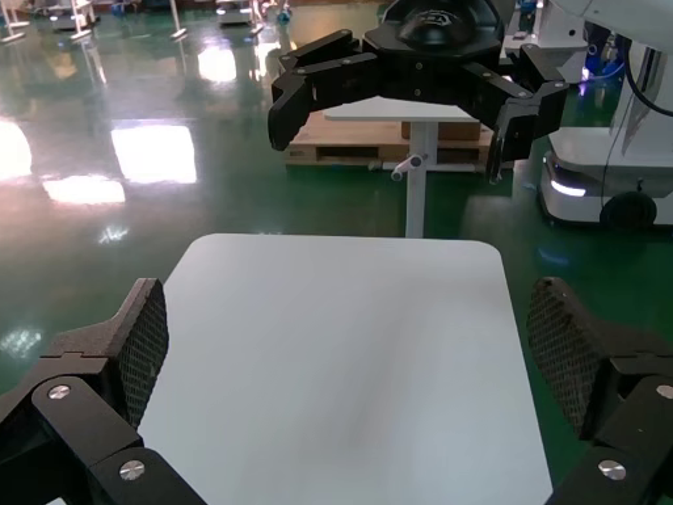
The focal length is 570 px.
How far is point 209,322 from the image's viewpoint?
33.29 inches

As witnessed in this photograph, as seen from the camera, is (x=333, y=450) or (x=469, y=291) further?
(x=469, y=291)

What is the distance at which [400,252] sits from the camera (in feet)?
3.41

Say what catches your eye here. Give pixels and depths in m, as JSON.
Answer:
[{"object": "white table", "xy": [335, 375], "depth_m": 0.776}]

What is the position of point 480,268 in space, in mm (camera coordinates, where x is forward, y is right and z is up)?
(1017, 251, -28)

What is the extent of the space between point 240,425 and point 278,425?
47mm

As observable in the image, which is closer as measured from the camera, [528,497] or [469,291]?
[528,497]

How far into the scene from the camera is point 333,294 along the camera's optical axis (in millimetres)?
922

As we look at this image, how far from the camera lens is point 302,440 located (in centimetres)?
68.3

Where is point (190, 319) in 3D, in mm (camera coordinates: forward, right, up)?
(846, -220, -101)

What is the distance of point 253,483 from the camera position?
2.059 feet

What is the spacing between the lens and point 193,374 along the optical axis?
2.475ft

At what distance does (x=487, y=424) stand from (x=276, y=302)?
35.9 centimetres

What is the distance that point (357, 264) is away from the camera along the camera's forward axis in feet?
3.27

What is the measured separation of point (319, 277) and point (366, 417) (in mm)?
301

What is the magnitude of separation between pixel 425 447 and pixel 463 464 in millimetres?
47

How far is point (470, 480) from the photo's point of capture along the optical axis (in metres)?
0.65

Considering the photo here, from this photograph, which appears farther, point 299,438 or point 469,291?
point 469,291
